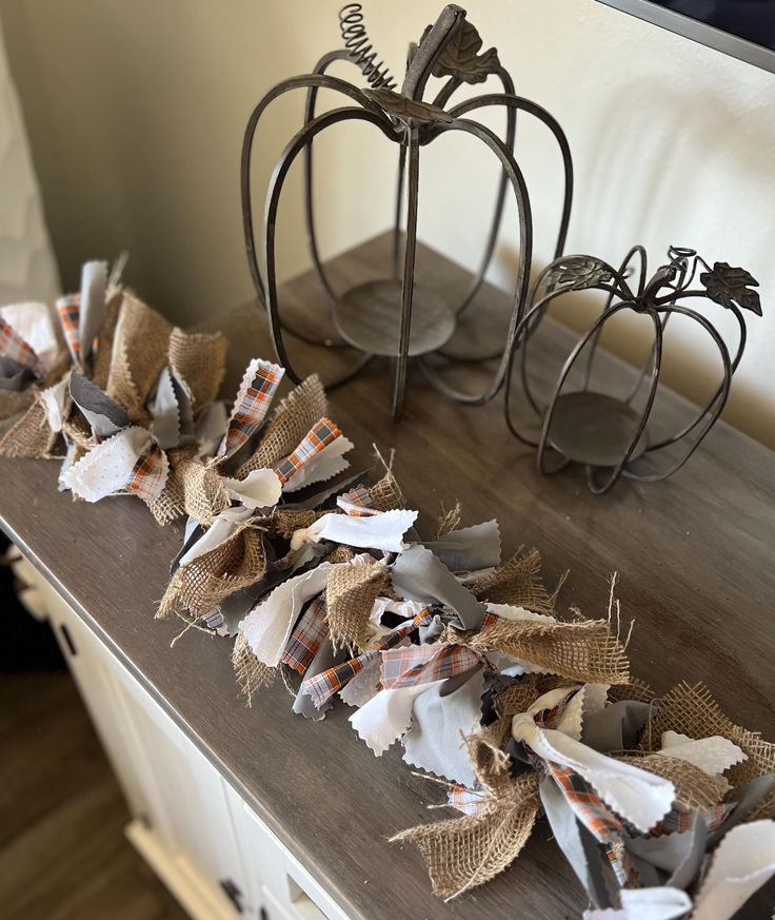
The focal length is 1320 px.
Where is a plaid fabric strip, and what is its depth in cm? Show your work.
Pixel: (358, 663)
Edge pixels: (310, 696), (430, 612)
Size in the image = sqrt((430 - 310)**2 + (696 - 612)**2) = 146 px
True size ~ 9.6 cm
Depth = focal length * true size / size in the image = 1320 * 9.6 / 146 = 86.8 cm
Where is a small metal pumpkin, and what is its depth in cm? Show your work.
Pixel: (609, 414)
Edge pixels: (552, 471), (697, 256)
Size in the image = sqrt((697 - 552)**2 + (471 - 256)**2) = 259 px
True size ~ 19.8 cm
Depth = focal length * true size / size in the image = 1320 * 19.8 / 259 = 100.9 cm
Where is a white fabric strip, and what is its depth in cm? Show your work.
Pixel: (598, 768)
Edge pixels: (516, 716), (663, 815)
Size in the image = sqrt((663 - 516)**2 + (815 - 716)**2) = 177 px
True size ~ 10.5 cm
Depth = focal length * true size / size in the image = 1320 * 10.5 / 177 = 78.3 cm
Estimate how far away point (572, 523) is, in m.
1.000
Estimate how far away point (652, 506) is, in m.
1.014
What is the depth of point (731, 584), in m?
0.967
